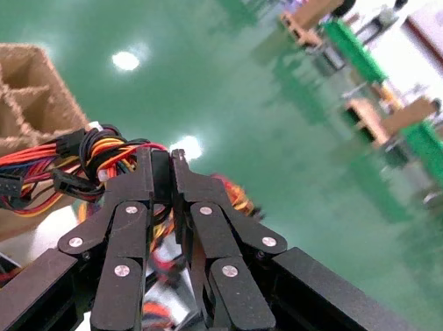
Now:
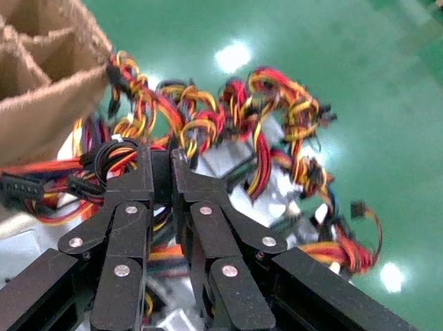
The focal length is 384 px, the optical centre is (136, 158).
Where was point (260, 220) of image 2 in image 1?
hidden
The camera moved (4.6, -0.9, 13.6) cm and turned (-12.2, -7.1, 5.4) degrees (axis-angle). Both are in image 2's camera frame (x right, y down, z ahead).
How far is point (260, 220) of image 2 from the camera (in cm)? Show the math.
In image 1: hidden, so can't triangulate
Depth by eye ≈ 47.1 cm
